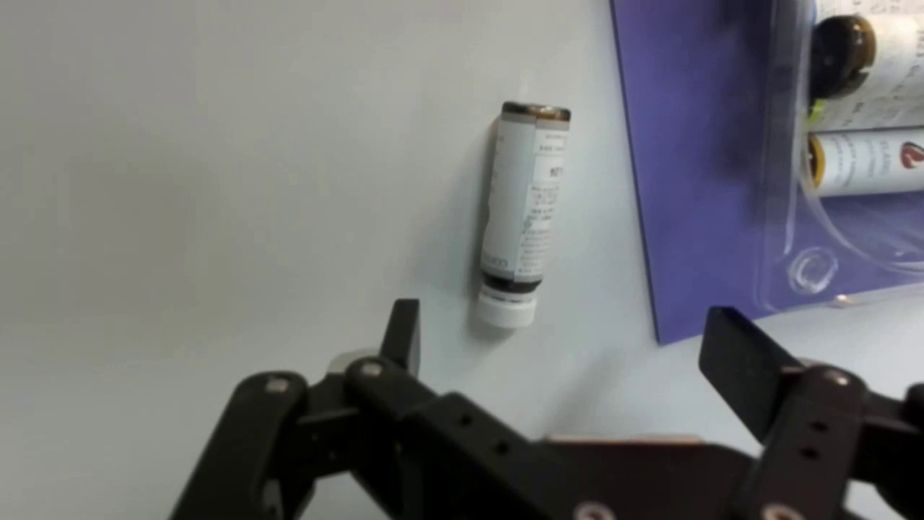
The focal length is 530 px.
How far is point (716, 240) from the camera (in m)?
0.214
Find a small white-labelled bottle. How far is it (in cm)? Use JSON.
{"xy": [525, 198], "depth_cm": 17.6}
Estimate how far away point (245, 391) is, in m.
0.106
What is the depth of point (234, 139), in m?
0.181
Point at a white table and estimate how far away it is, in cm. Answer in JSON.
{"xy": [216, 216], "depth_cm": 18.8}
